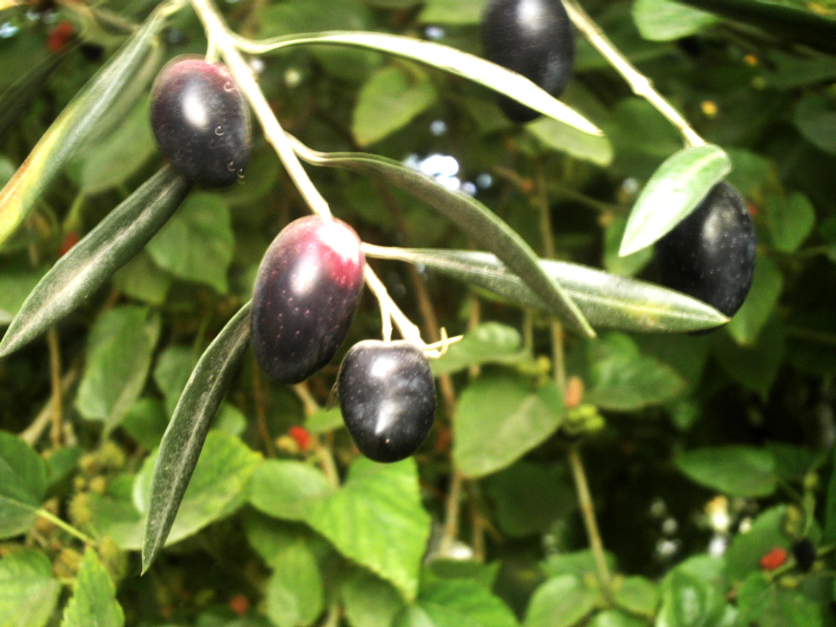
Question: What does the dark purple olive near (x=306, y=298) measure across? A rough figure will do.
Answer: 14 millimetres

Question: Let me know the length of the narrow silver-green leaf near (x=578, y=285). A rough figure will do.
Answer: 53 millimetres

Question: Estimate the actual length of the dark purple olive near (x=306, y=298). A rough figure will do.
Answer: 23 millimetres

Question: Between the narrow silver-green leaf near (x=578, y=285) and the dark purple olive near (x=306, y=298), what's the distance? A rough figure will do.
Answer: 42 millimetres

